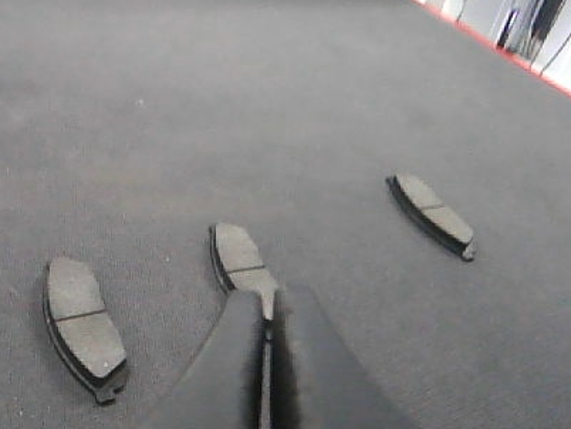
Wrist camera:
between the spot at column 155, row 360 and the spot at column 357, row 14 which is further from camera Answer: spot at column 357, row 14
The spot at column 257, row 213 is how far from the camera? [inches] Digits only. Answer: 22.8
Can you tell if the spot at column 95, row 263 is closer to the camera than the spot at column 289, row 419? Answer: no
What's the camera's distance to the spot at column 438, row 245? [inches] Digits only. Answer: 24.0
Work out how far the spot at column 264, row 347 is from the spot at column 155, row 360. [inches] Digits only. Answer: 13.4
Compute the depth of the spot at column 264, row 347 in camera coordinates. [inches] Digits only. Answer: 4.4
